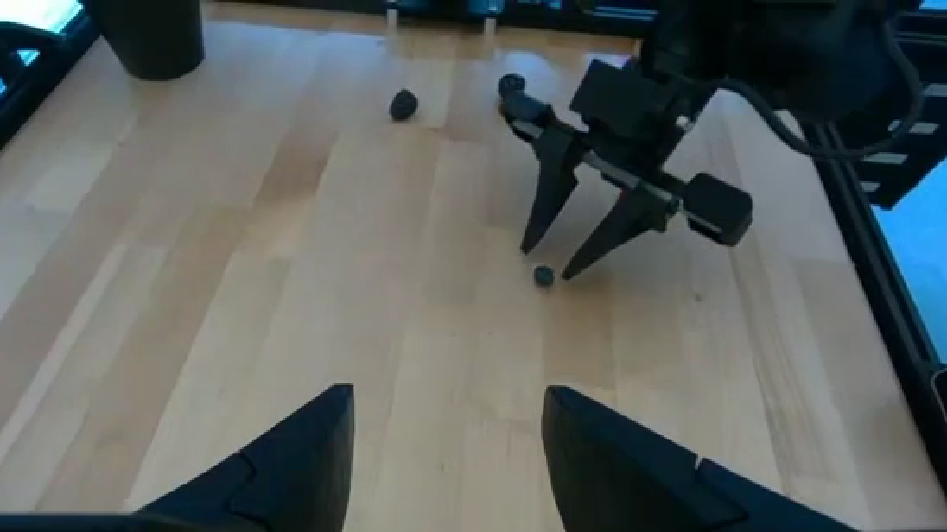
Prompt: need to line the fingers up with the cherry located at (545, 273), which way, left or right? Tell me briefly.
Response: Confirmed: right.

Prompt: How much farther forward along the tool axis is the cherry located at (545, 273) than the fingertips (m)? Tell me briefly.
Response: The cherry located at (545, 273): 0.297 m.

